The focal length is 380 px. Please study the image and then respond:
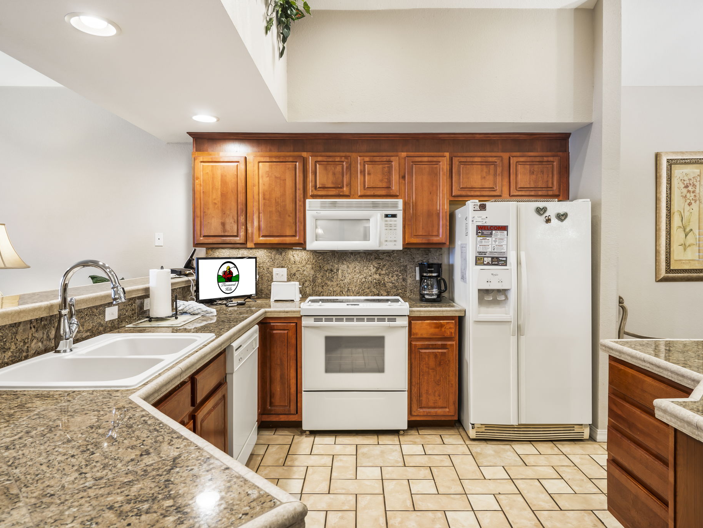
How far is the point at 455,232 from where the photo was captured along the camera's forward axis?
3013 mm

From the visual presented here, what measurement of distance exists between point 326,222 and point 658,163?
2.71 m

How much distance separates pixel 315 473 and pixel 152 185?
8.71ft

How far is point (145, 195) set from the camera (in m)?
3.32

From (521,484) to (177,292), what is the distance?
2.46 metres

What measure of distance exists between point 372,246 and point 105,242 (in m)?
2.32

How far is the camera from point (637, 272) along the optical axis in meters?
3.09

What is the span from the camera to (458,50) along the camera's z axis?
2.66m

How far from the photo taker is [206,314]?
2346mm

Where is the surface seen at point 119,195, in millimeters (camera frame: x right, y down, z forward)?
(-1994, -594, 3316)

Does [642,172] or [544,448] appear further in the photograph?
[642,172]

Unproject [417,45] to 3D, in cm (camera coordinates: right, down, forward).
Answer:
(46, -153, 267)

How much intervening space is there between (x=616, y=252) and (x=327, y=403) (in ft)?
7.39

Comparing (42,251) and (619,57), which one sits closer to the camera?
(619,57)

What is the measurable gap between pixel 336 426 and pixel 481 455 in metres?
0.97

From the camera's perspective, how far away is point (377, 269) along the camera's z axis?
3.29 meters

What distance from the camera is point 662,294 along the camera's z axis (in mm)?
3098

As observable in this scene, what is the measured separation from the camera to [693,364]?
127cm

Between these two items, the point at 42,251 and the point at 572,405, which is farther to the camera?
the point at 42,251

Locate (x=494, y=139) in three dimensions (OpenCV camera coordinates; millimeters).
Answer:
(1124, -974, 2974)

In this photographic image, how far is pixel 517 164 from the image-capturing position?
2973 millimetres
